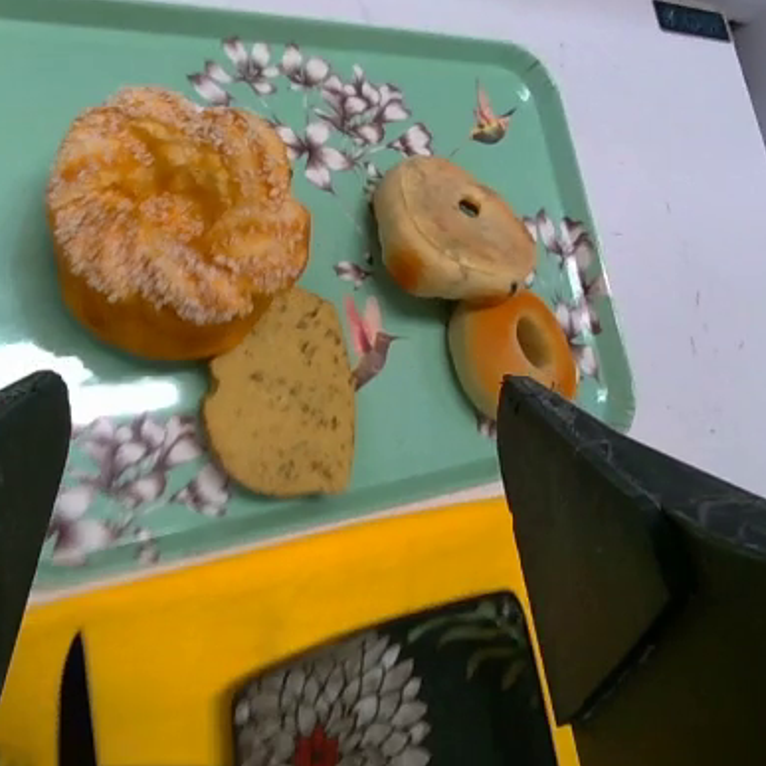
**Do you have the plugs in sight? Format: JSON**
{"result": false}

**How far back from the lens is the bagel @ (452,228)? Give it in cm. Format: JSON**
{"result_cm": 45.4}

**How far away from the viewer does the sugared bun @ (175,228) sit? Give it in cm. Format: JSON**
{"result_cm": 35.1}

